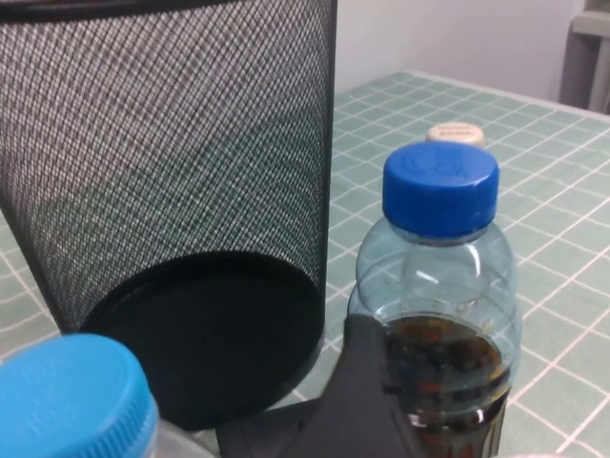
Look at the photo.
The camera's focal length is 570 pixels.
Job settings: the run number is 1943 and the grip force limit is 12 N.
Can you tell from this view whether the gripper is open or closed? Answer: No, the gripper's jaws aren't shown clearly enough to tell.
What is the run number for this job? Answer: The run number is 1943.
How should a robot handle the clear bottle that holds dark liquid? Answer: Grip it gently around the body and keep it upright so that it doesn't get squashed or spill.
What distance is there between the plain pale wall near (448, 39) and pixel (576, 80) (cm)? Answer: About 51.1 cm.
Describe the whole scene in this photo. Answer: A black mesh bin and a clear, blue-capped bottle partly filled with dark liquid stand on a green surface with a grid of pale lines. Another blue cap is close to the camera at the lower left, and a small cream-coloured round top shows behind the bottle. A plain pale wall is in the background.
